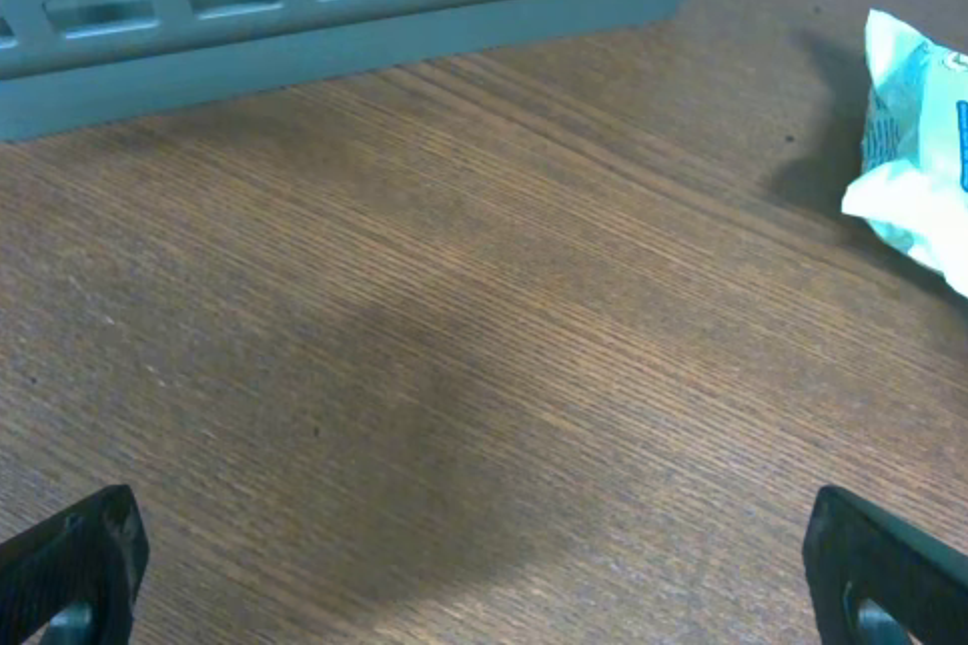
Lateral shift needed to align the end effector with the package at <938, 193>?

Probably 0.156m right.

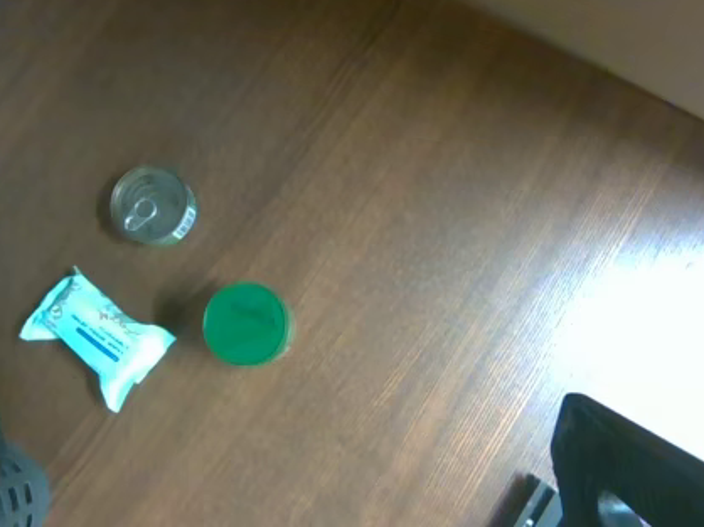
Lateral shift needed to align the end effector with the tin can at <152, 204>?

Probably 0.122m left.

